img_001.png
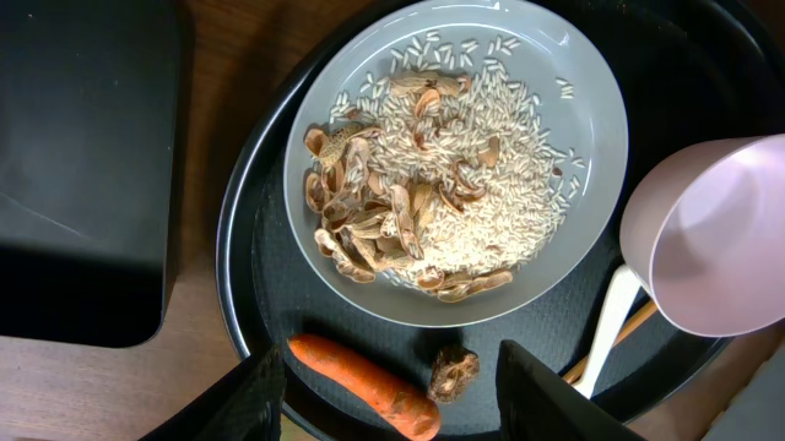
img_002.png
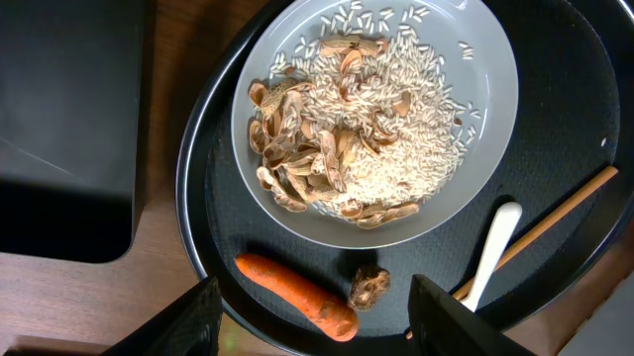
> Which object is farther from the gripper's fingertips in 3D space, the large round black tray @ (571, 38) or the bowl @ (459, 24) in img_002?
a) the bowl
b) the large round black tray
b
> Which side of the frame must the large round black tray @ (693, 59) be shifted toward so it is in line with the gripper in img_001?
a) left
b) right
a
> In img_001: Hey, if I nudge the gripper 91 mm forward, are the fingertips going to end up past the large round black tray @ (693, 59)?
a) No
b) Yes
a
